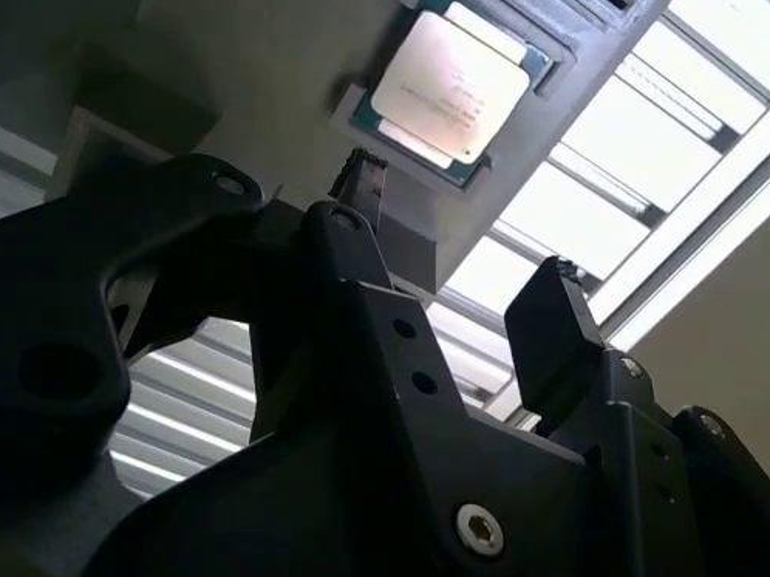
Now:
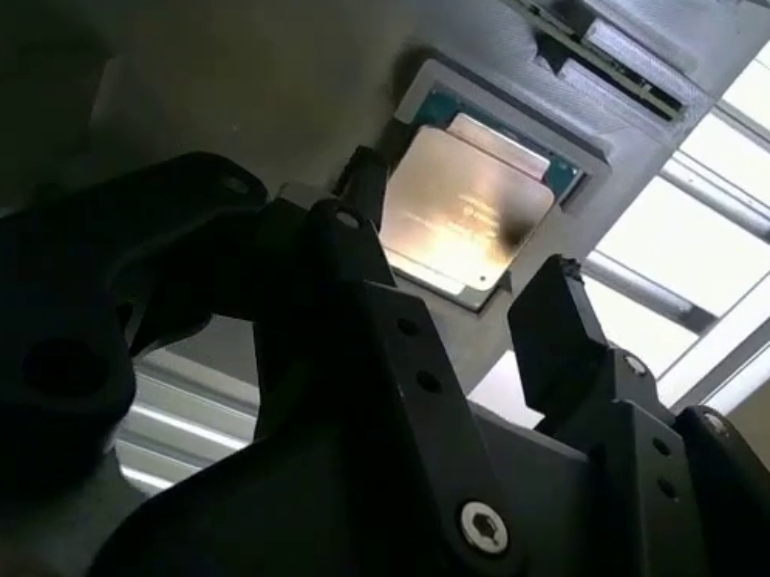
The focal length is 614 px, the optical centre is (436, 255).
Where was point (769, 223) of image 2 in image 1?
[711, 131]
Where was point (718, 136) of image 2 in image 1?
[666, 45]
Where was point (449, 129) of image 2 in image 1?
[445, 15]
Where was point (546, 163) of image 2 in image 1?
[524, 50]
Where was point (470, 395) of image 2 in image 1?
[452, 279]
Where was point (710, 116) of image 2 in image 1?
[659, 24]
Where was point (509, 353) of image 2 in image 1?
[487, 239]
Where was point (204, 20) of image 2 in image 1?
out of view
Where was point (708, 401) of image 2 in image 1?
[656, 300]
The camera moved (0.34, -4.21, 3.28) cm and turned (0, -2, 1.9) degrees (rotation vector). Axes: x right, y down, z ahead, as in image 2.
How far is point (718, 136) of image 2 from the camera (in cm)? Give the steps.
Same point in image 1: (666, 45)
Lens distortion: small
Corrected for the turn = (666, 45) rotated by (0, 2, -1.9) degrees = (684, 34)
Disparity in y = 34 − 136 = -102 px
Pixels from centre = 34 − 255 = -221 px
Depth = (focal length × move down − pixels from centre × move ahead) / disparity = (614 × (-4.21) − (-221) × 3.28) / (-102) = (-2584.94 − (-724.88)) / (-102) = -1860.06 / (-102) = 18.2 cm
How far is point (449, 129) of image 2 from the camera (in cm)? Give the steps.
Same point in image 1: (445, 15)
Lens distortion: small
Corrected for the turn = (445, 15) rotated by (0, 2, -1.9) degrees = (458, 14)
Disparity in y = 14 − 129 = -115 px
Pixels from centre = 14 − 255 = -241 px
Depth = (focal length × move down − pixels from centre × move ahead) / disparity = (614 × (-4.21) − (-241) × 3.28) / (-115) = (-2584.94 − (-790.48)) / (-115) = -1794.46 / (-115) = 15.6 cm
